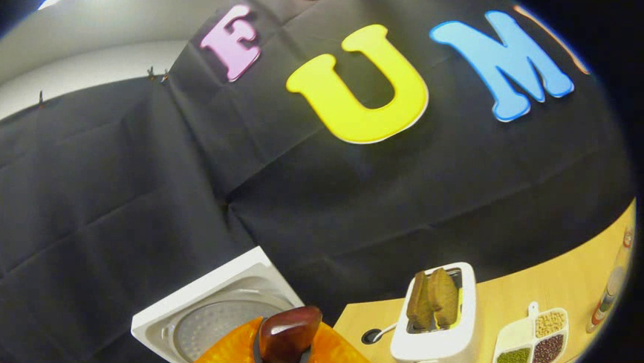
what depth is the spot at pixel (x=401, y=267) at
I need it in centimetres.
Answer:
The spot at pixel (x=401, y=267) sits about 58.5 cm away.
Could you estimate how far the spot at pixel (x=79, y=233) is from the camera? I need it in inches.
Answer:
Estimated at 21.0 in.
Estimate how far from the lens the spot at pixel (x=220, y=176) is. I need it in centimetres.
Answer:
That's 70.6 cm.
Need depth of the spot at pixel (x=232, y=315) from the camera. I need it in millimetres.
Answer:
The spot at pixel (x=232, y=315) sits about 227 mm away.
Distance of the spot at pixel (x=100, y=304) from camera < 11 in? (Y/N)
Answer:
N
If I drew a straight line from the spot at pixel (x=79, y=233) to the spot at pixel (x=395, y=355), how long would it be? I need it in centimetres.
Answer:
About 109.7 cm.
